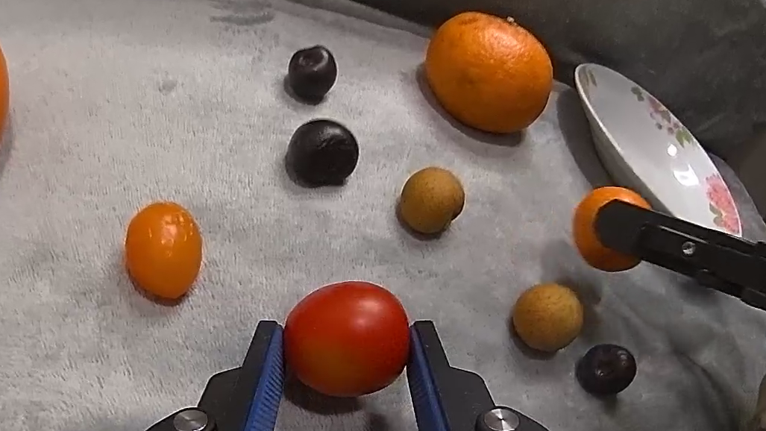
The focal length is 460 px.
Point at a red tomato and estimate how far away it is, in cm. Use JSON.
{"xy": [348, 331], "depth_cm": 10.7}
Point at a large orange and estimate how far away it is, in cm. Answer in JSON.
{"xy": [489, 71], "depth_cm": 21.0}
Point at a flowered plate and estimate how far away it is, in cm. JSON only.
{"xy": [647, 149], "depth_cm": 31.6}
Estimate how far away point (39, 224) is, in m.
0.126
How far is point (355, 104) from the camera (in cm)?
21.8
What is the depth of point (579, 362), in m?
0.166
